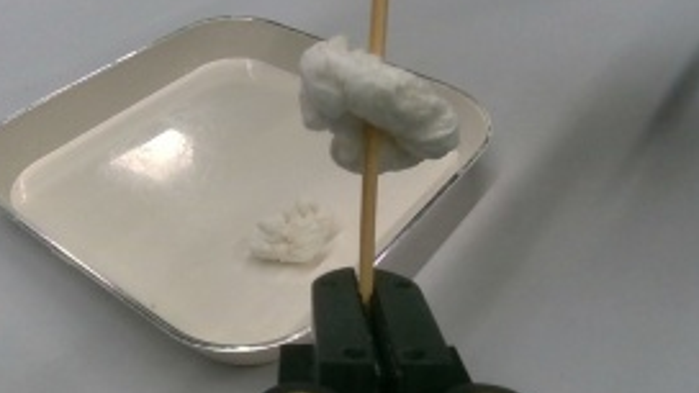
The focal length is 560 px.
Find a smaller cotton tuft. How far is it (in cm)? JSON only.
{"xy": [294, 232], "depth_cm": 18.6}
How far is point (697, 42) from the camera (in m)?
0.28
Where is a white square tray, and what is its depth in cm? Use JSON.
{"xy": [68, 96], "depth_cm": 22.1}
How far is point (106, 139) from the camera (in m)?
0.23
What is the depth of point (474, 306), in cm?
17.4
